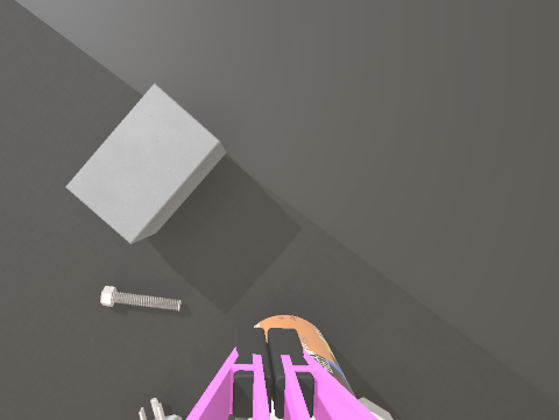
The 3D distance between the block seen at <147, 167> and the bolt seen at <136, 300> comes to 10.9cm.
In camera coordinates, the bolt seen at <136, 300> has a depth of 28.3cm.
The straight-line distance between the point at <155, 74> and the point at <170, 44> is 2.3cm.
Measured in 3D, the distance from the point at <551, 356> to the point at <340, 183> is 20.0cm.
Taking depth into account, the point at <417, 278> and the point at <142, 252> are 20.1cm apart.
